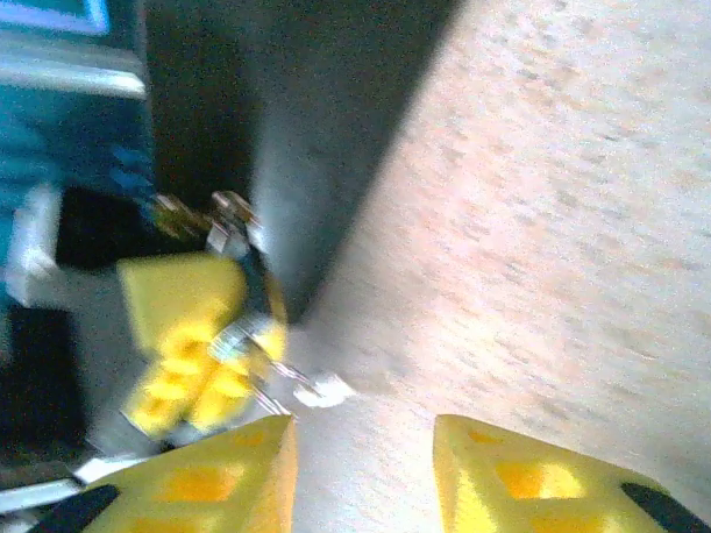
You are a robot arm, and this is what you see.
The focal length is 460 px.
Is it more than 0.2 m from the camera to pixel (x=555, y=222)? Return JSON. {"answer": false}
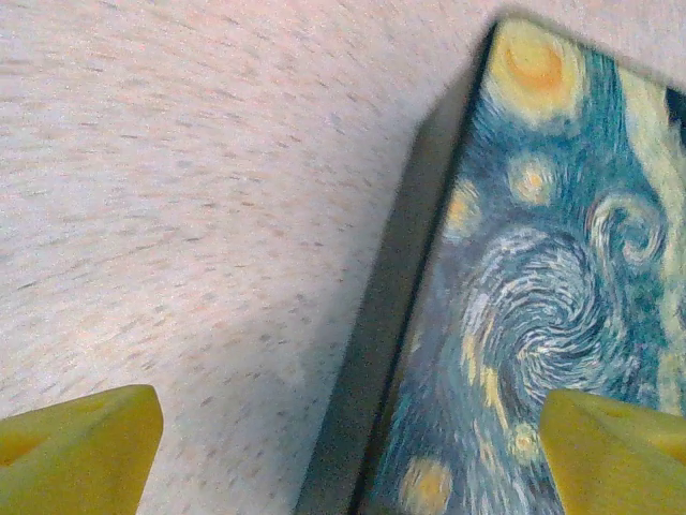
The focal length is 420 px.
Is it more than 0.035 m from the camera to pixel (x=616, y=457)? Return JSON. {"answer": true}
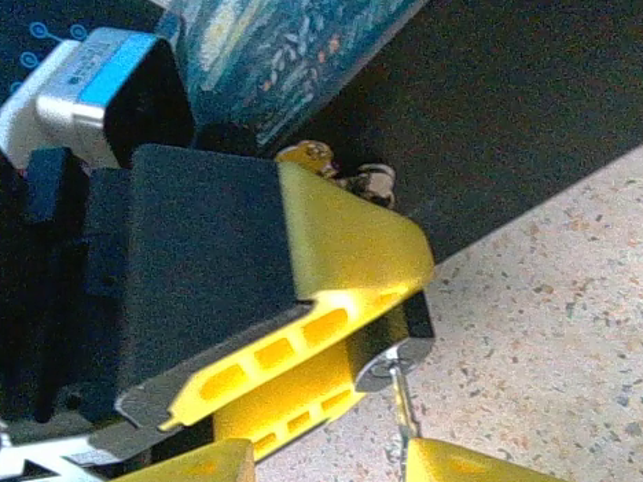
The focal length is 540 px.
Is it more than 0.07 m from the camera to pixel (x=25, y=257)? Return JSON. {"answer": true}
